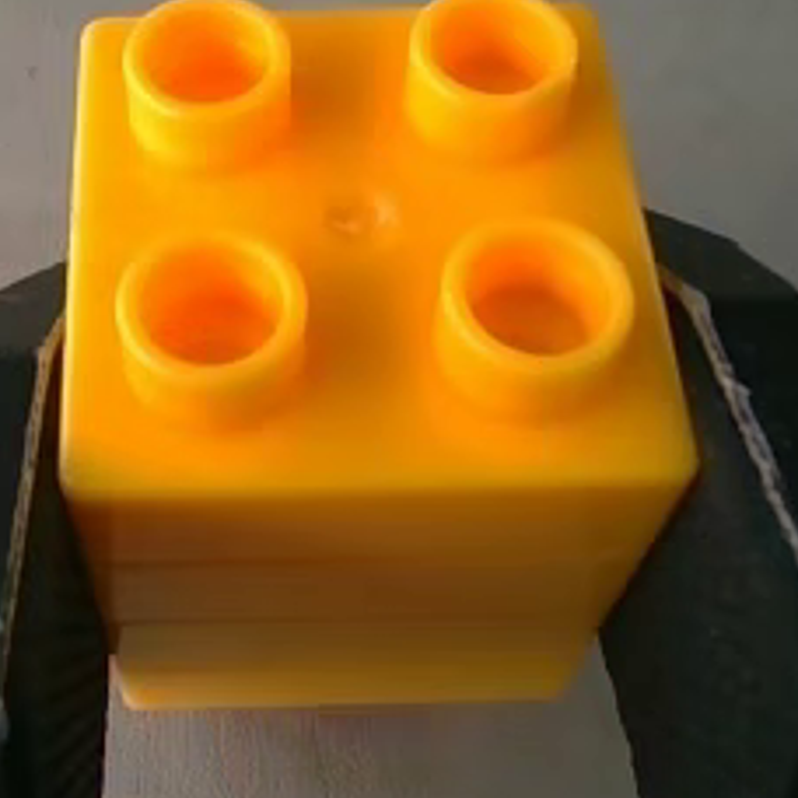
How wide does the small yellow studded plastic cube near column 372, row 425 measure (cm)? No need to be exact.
3

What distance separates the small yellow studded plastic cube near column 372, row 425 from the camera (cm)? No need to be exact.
7

